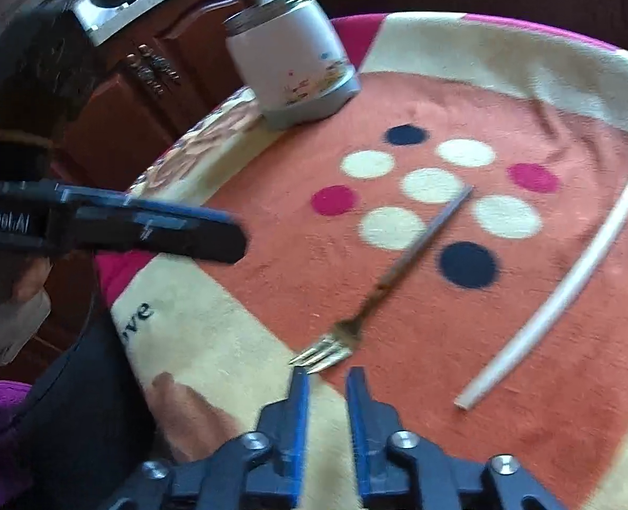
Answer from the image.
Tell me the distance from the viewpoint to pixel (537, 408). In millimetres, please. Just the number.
101

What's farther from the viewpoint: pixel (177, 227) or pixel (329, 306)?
pixel (329, 306)

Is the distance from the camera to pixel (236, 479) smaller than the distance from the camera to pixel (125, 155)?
yes

